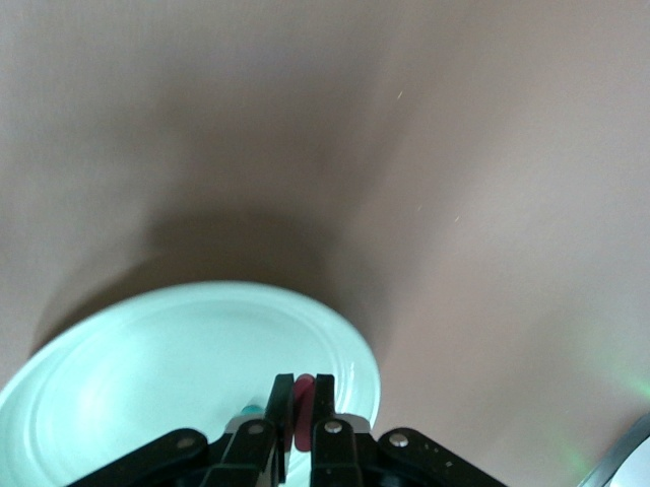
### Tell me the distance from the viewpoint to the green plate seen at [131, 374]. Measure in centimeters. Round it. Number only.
20

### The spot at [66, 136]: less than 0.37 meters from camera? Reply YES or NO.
YES

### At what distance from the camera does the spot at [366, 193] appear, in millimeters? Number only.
207

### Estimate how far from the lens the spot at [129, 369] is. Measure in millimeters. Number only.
198

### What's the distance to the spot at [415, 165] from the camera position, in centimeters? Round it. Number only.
21

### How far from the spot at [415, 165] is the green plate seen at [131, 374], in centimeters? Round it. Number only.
18

